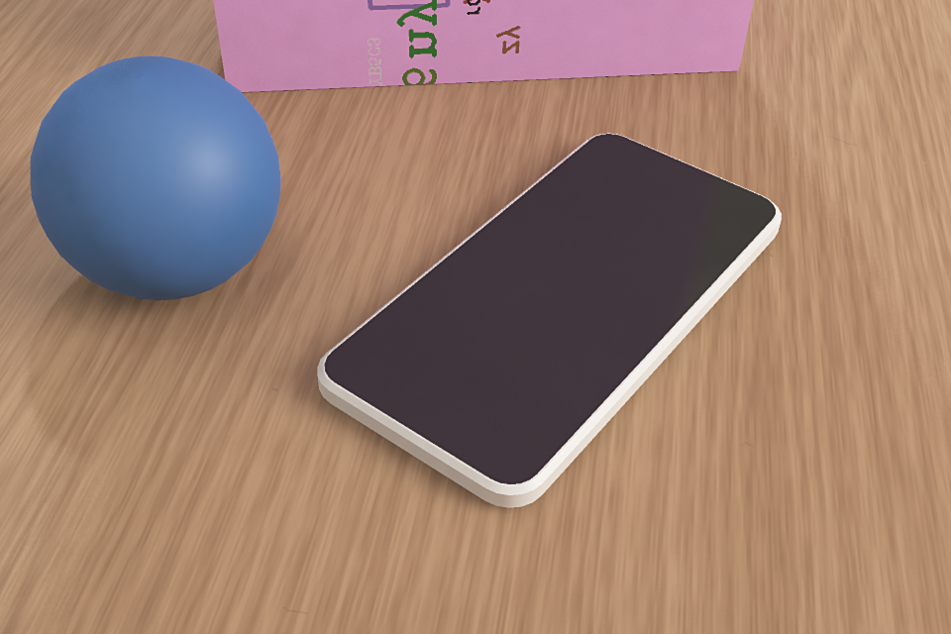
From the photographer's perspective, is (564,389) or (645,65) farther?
(645,65)

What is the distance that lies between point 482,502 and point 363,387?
0.044 meters

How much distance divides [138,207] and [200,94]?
0.034 metres

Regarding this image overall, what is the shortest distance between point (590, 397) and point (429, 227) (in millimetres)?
90

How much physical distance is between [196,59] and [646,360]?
0.219m

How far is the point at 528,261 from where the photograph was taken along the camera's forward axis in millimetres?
330

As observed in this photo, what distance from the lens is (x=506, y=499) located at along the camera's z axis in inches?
10.71

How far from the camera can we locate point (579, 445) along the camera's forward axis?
28.4 centimetres

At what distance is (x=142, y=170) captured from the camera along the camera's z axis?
0.280 metres

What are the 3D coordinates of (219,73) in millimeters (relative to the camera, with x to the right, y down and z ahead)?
(-94, -89, 414)

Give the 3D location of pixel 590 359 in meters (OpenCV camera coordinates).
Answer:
(0.031, 0.011, 0.302)

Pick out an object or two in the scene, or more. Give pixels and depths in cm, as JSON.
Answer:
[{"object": "phone", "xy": [548, 316], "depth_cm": 31.3}]

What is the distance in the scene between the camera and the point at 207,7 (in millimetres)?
449

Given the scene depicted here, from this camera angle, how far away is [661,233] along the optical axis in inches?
13.42

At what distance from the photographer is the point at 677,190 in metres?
0.356

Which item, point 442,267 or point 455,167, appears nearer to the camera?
point 442,267

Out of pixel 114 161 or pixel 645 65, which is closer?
pixel 114 161

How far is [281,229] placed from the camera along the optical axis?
0.351 m
